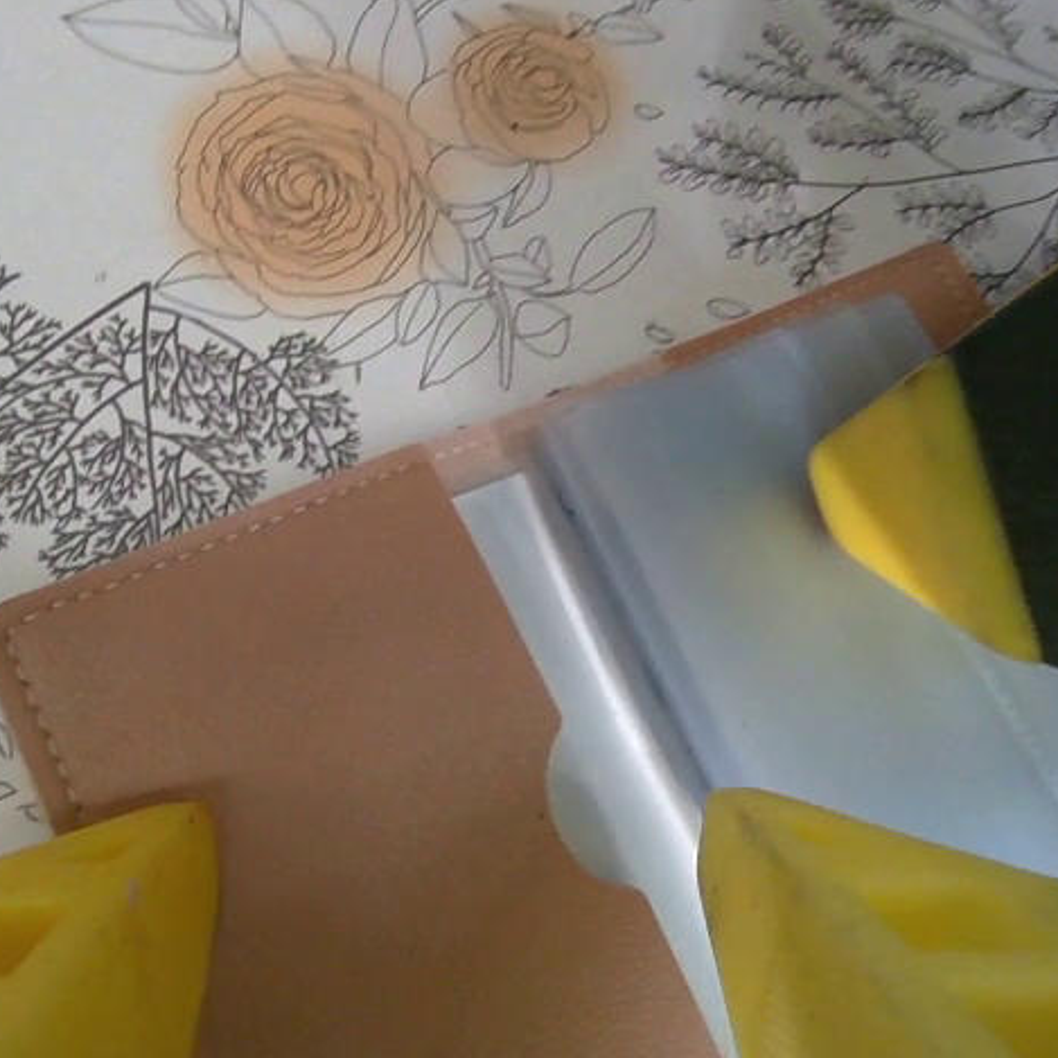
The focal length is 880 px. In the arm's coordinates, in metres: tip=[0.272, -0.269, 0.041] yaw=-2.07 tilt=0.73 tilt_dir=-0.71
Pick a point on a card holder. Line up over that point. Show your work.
Card holder: pixel (323, 743)
Spot straight below the gripper: (427, 823)
Gap right in the image ≈ -0.014 m
Gap up in the image ≈ 0.011 m
Image right, in the arm's axes = (cos(yaw), sin(yaw)) = (cos(-2.07), sin(-2.07)) = (-0.479, -0.878)
Image up, in the arm's axes = (-sin(yaw), cos(yaw)) = (0.878, -0.479)
Move = gap right × image right + gap up × image up = -0.014 × (-0.479, -0.878) + 0.011 × (0.878, -0.479) = (0.016, 0.007) m
Target = tip + move = (0.272, -0.269) + (0.016, 0.007) = (0.288, -0.262) m
Distance to move = √(0.016² + 0.007²) = 0.017 m
Lined up to begin with (within 0.02 m)? 0.017 < 0.02, so yes
